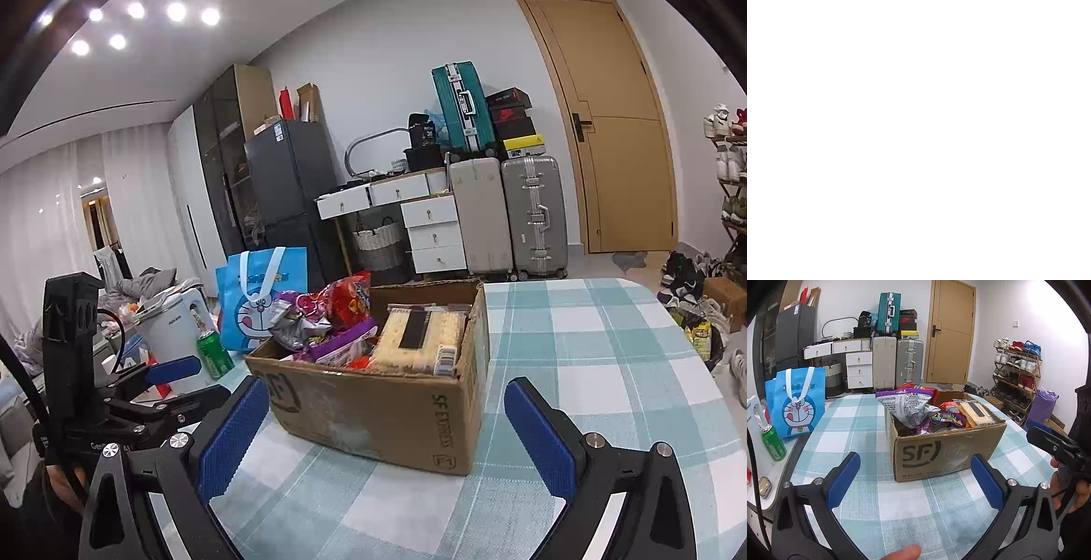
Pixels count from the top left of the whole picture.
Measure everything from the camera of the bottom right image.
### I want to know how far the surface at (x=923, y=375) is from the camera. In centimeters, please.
The camera is 258.7 cm from the surface at (x=923, y=375).

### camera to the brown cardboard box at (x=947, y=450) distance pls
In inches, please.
7.5 in, roughly.

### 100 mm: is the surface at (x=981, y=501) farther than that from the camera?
Yes

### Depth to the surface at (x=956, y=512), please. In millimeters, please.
Roughly 165 mm from the viewpoint.

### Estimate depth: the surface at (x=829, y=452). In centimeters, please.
Close to 25.1 cm.

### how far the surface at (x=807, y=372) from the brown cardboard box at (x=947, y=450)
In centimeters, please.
The distance is about 51.5 cm.

